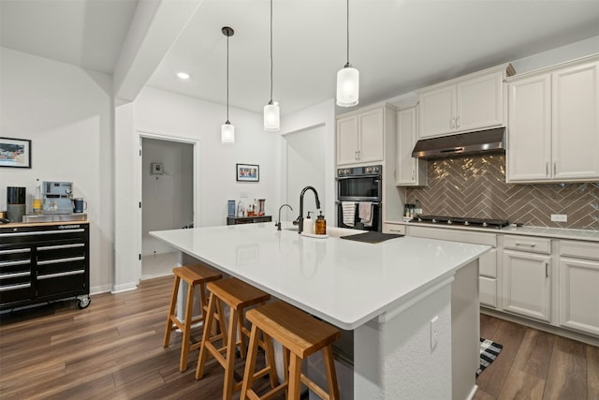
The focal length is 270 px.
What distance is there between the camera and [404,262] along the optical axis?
126 centimetres

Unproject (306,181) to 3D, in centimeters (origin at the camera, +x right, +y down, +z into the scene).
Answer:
(14, -36, 531)

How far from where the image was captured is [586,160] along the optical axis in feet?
7.75

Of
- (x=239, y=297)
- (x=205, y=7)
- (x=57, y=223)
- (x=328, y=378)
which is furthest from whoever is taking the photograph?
(x=57, y=223)

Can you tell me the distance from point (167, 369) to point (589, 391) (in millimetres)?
2682

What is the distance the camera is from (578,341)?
228 centimetres

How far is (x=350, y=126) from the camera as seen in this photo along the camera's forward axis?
13.2 feet

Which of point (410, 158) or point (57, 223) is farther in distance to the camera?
point (410, 158)

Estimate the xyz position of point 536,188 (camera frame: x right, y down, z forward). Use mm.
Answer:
(2454, -116, 2838)

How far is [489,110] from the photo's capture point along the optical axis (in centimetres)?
285

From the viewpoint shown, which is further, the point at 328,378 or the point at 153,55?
the point at 153,55

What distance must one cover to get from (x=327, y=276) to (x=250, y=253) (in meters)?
0.56

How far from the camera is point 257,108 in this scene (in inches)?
185

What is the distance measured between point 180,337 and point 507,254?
3051 mm

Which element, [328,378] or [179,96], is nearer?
[328,378]

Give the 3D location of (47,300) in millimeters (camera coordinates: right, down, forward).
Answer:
(-2465, 979, 2682)

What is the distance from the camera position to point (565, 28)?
7.91 feet

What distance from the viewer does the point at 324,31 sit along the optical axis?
248 cm

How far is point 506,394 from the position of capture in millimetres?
1656

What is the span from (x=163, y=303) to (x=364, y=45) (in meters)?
3.43

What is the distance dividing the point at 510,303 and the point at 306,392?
2169 millimetres

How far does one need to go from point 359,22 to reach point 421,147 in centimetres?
164

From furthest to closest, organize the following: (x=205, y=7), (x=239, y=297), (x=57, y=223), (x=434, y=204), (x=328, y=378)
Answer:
(x=434, y=204), (x=57, y=223), (x=205, y=7), (x=239, y=297), (x=328, y=378)
